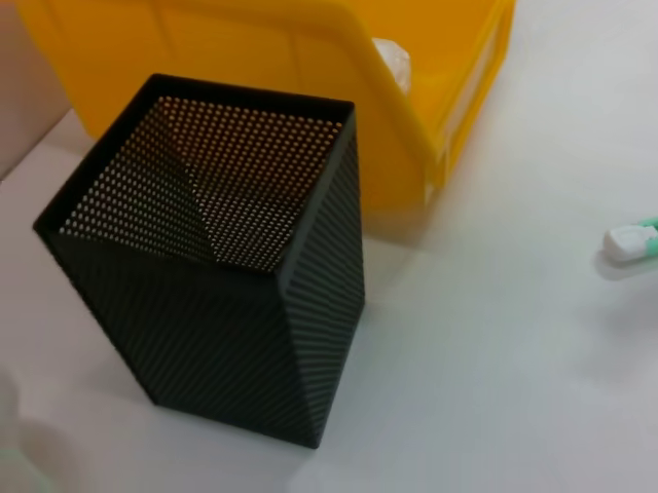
Give me the range from the camera to the pen holder seen at (222, 288). Measure in metres.
0.162
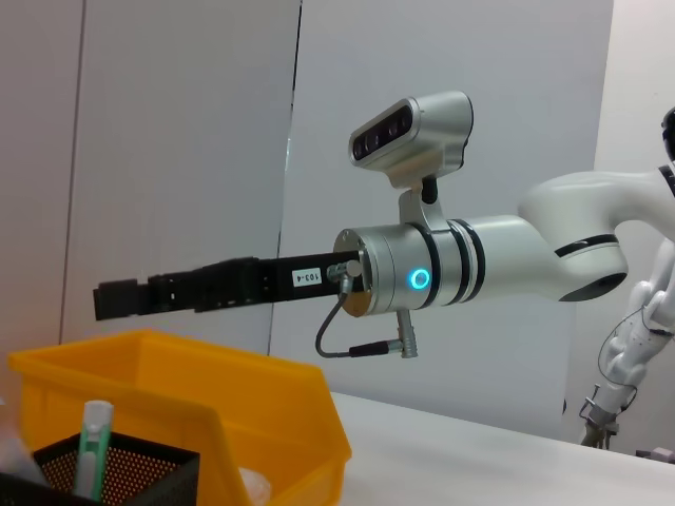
Give me the range from the camera to pixel (432, 405). Measure in metres.
0.851
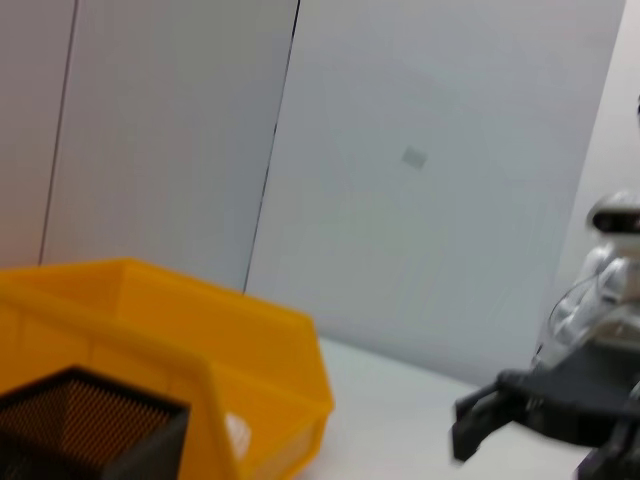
Give me the range from the camera to the trash can seen at (201, 341). Measure in metres.
0.491
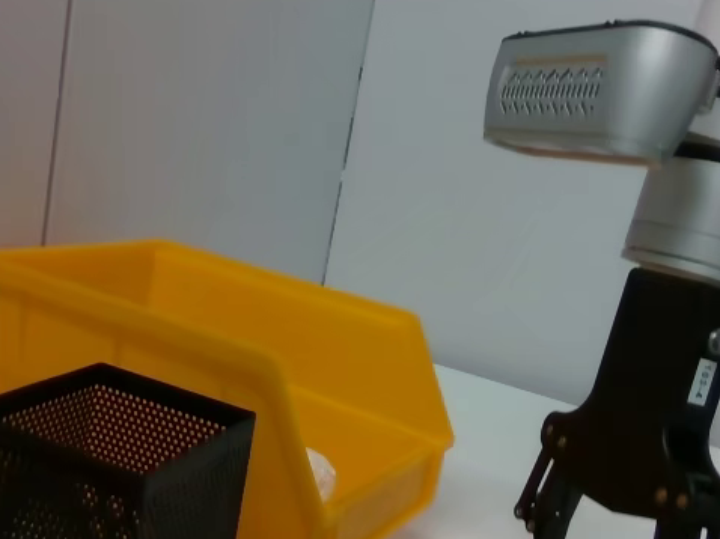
Give me the range from the camera to the trash can seen at (214, 359). Measure in metres.
0.387
